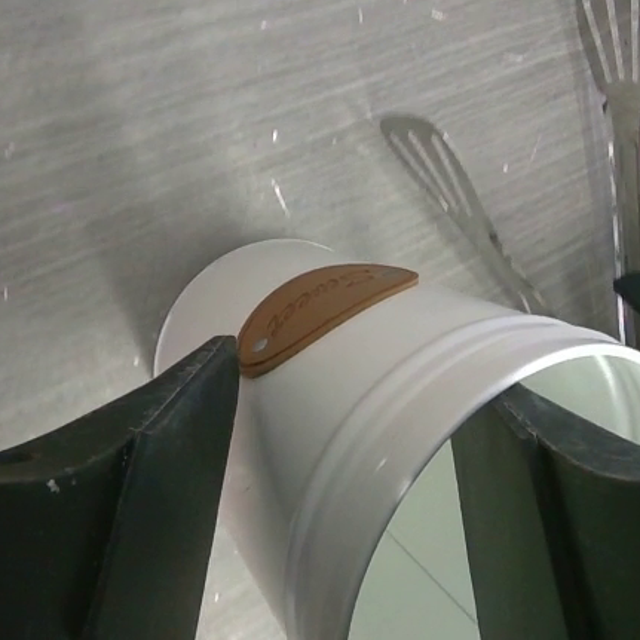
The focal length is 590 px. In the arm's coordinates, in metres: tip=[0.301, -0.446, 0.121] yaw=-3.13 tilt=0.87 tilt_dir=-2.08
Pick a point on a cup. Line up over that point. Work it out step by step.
Cup: pixel (348, 358)
Spot straight below the gripper: (216, 294)
Gap right in the picture ≈ -0.012 m (measured parallel to the ground, though from here the point appears right of the landing spot)
Gap up in the picture ≈ 0.006 m (measured parallel to the ground, though from here the point appears below the landing spot)
Picture right, in the arm's axes = (cos(yaw), sin(yaw)) = (cos(-3.13), sin(-3.13)) = (-1.000, -0.012)
Picture up, in the arm's axes = (-sin(yaw), cos(yaw)) = (0.012, -1.000)
Move = gap right · picture right + gap up · picture up = -0.012 · (-1.000, -0.012) + 0.006 · (0.012, -1.000) = (0.012, -0.006) m
Target = tip + move = (0.301, -0.446) + (0.012, -0.006) = (0.313, -0.452) m
Distance to move = √(0.012² + (-0.006)²) = 0.013 m
Lined up before moving (within 0.02 m)? 0.013 < 0.02, so yes
